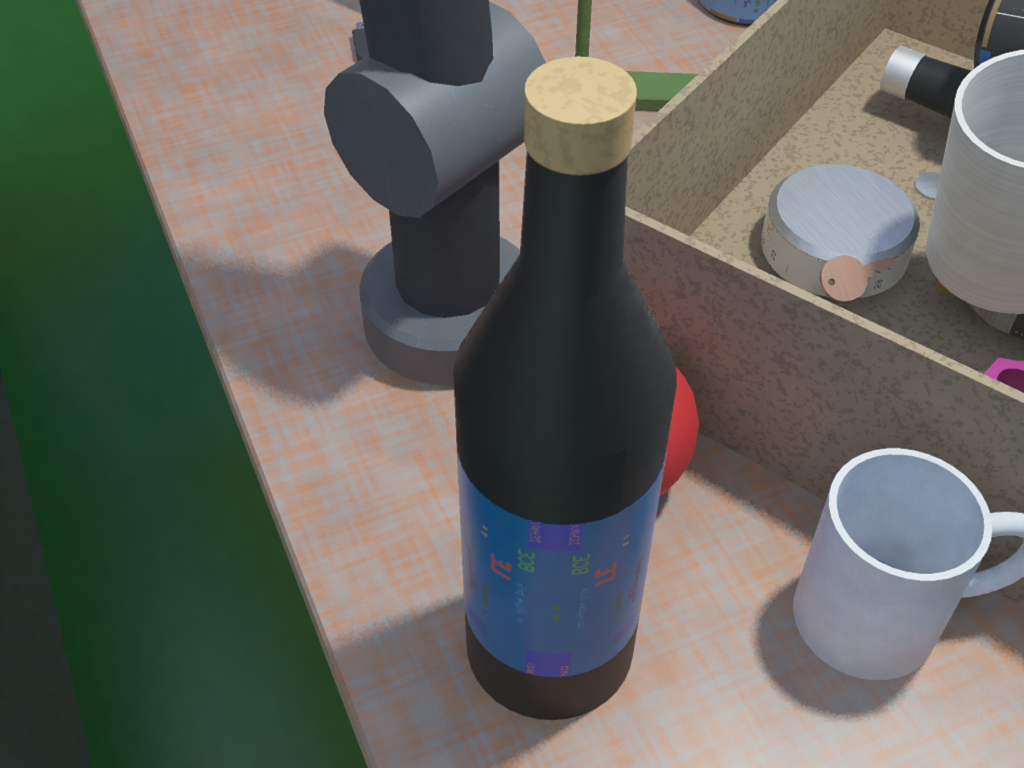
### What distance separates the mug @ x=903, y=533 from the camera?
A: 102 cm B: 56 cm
B

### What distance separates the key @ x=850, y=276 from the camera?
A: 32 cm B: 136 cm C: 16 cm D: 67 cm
D

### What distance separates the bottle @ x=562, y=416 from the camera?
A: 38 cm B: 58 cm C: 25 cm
A

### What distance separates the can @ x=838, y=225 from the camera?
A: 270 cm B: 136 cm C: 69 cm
C

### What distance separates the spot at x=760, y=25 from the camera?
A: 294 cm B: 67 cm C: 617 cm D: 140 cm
B

